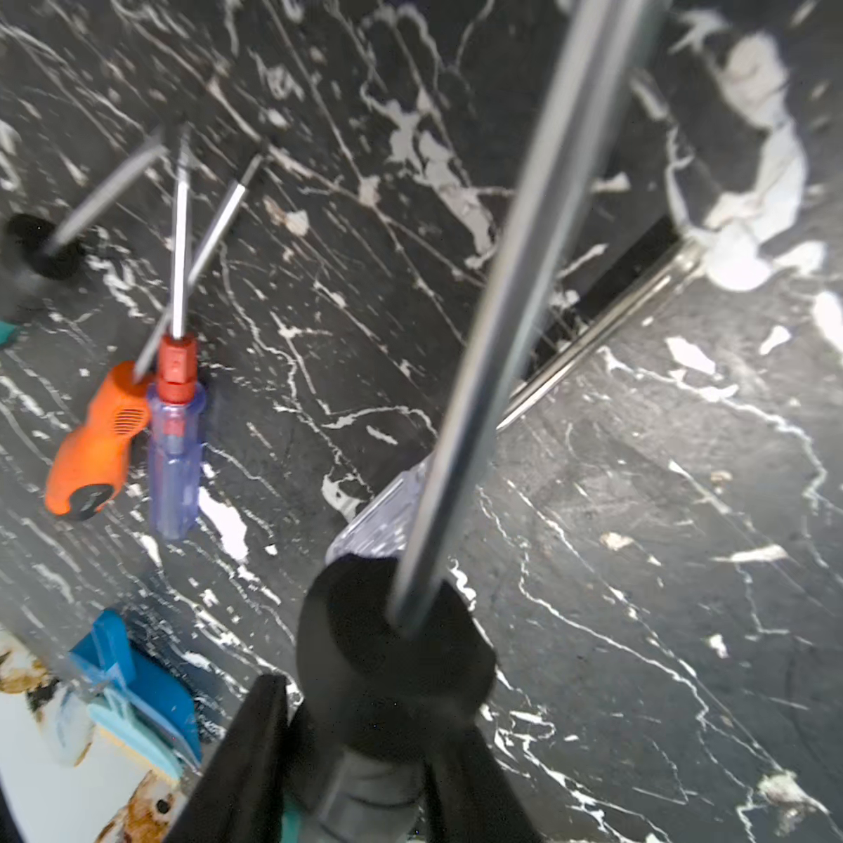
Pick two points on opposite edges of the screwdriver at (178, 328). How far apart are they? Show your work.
Real size ≈ 15.8 cm
Edges: (176, 539), (180, 138)
Size in pixels = √((180 − 176)² + (539 − 138)²) = 401 px
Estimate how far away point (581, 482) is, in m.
0.135
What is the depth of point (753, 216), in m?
0.091
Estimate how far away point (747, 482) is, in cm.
11.5
